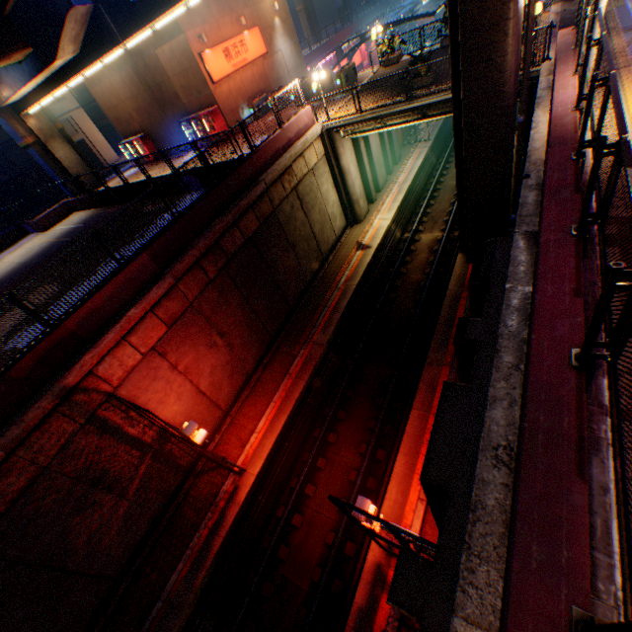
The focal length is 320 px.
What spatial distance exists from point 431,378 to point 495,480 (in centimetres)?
829

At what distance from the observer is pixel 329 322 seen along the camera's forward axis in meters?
15.4

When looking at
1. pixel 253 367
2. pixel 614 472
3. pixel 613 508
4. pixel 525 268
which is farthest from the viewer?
pixel 253 367

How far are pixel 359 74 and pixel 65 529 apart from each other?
1120 inches

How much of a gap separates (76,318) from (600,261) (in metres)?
11.2

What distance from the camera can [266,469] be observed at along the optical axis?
1184 cm

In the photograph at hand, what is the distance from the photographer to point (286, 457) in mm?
12430

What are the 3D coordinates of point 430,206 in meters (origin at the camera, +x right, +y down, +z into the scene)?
(7.74, -7.40, 21.44)

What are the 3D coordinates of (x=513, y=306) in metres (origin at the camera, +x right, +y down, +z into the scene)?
(3.12, -0.15, 5.01)

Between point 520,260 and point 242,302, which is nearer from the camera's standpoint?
point 520,260

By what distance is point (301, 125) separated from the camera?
52.3 ft

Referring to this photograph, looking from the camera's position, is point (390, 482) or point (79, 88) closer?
point (390, 482)

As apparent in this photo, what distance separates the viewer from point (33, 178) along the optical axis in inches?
1273

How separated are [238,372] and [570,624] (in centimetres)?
1267

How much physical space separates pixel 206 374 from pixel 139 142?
79.3ft

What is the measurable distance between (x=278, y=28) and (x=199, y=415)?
2946 cm

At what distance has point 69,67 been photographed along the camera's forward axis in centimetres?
1753

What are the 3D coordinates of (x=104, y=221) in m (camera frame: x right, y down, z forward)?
(-12.52, -5.57, 18.67)

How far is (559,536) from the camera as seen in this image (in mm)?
2514

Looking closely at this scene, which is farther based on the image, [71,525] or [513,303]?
[71,525]

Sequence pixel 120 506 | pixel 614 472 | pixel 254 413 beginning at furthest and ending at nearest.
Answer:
pixel 254 413, pixel 120 506, pixel 614 472

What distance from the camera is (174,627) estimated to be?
905cm

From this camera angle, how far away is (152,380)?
10.5 meters
